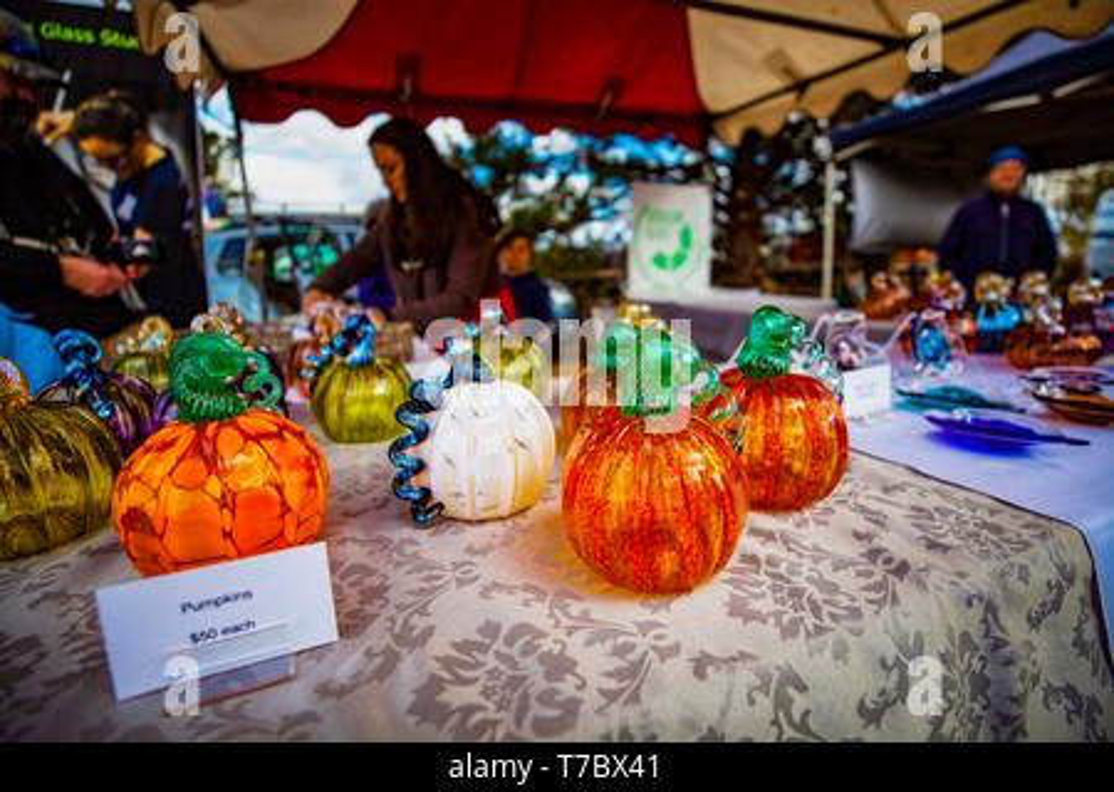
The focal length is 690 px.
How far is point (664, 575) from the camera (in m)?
0.40
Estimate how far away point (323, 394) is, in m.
0.68
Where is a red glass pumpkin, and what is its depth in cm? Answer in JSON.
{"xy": [783, 419], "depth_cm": 49.6}
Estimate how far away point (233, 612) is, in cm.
35.6
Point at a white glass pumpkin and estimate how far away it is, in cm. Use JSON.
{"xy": [488, 451], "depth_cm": 47.1}
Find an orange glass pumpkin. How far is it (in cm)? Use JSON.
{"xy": [652, 483], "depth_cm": 38.7}
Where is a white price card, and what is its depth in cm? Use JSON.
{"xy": [216, 617], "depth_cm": 35.3}
